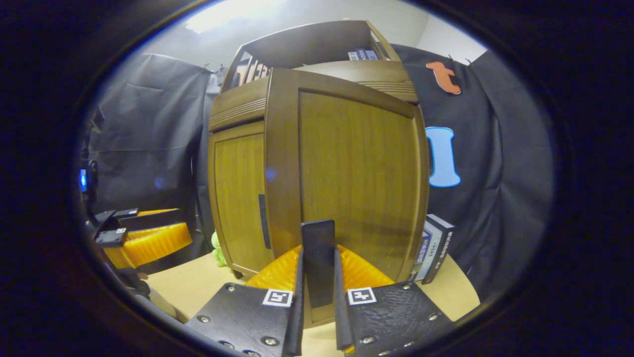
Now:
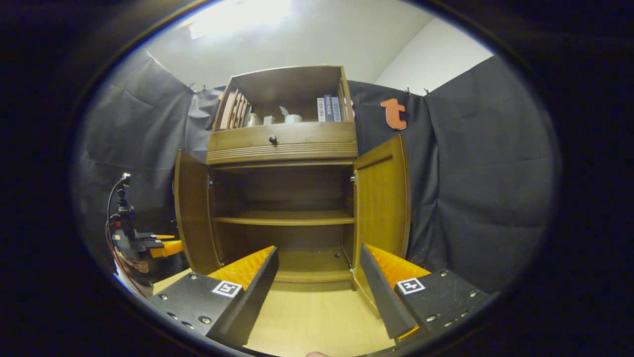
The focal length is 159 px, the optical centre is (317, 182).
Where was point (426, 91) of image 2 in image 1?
[468, 61]
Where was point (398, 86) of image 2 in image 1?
[439, 52]
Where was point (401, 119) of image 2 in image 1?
[454, 83]
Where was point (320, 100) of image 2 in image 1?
[352, 54]
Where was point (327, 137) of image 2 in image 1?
[365, 75]
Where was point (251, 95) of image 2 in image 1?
[269, 60]
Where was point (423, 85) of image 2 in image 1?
[463, 52]
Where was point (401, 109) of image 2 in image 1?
[450, 73]
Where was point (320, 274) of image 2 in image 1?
hidden
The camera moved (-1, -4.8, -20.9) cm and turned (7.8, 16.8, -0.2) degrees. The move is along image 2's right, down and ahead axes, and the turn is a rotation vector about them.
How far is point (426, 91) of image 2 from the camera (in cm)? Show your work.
In image 1: (468, 61)
Lens distortion: too large to triangulate
Estimated depth ≈ 96.4 cm
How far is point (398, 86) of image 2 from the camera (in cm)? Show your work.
In image 1: (439, 52)
Lens distortion: too large to triangulate
Estimated depth ≈ 152.4 cm
